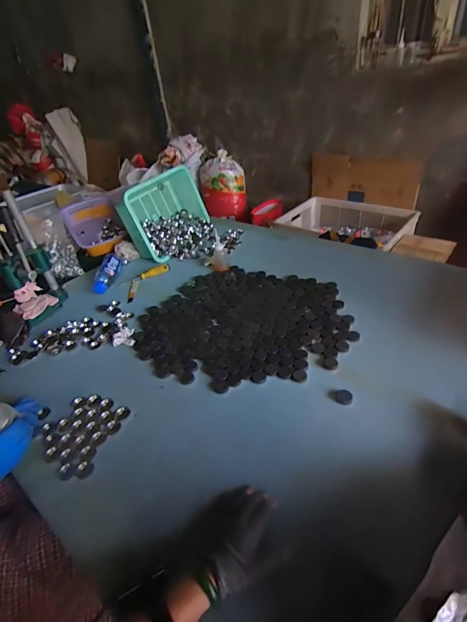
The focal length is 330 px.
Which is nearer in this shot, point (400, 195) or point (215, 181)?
point (400, 195)

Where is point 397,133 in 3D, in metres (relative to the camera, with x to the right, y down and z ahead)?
(0.972, -1.057, 1.957)

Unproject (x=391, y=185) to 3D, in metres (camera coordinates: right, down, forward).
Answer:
(1.013, -0.807, 2.117)

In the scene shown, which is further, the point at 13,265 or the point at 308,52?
the point at 308,52

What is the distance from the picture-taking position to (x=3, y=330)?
112.7 centimetres

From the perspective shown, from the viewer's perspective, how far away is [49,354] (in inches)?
37.74

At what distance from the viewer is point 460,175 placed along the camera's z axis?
1880 mm

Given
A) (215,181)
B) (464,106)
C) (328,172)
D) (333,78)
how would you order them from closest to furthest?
(464,106), (333,78), (328,172), (215,181)

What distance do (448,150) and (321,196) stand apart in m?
0.789

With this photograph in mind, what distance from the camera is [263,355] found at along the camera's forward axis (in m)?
0.836

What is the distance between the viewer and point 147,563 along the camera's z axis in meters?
0.472

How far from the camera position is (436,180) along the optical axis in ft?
6.418

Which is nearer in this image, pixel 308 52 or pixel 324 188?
pixel 308 52

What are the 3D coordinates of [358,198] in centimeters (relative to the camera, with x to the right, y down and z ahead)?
(85.7, -77.7, 226.5)

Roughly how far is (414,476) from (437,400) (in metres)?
0.188

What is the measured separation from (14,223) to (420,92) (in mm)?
2052

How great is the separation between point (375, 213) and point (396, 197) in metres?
0.153

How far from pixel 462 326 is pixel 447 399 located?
23.8 cm

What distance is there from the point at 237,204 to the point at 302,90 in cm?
92.6

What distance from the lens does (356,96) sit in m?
1.953

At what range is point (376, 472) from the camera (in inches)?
23.24

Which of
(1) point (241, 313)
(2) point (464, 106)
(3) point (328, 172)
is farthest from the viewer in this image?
(3) point (328, 172)

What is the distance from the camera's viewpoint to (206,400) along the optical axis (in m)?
0.755
